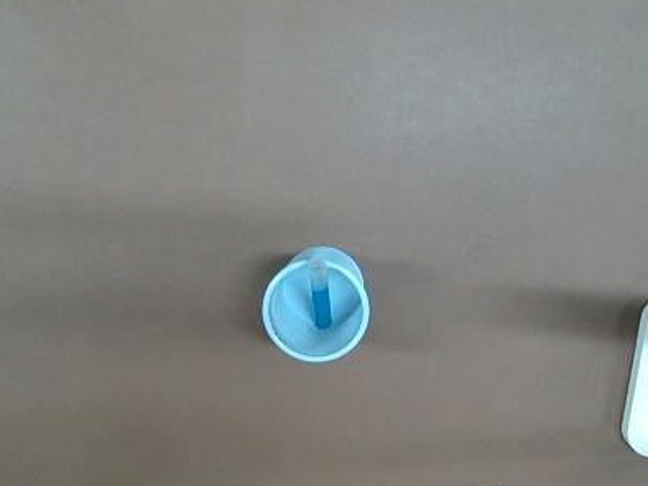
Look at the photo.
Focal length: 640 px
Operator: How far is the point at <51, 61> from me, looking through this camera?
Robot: I'd say 23.8 in.
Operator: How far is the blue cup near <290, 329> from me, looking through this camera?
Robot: I'd say 23.0 in.
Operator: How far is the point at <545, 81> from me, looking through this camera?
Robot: I'd say 23.1 in.
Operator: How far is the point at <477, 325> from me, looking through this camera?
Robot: I'd say 24.7 in.
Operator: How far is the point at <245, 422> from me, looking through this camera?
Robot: I'd say 25.8 in.
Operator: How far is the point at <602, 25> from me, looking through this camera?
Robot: I'd say 22.7 in.
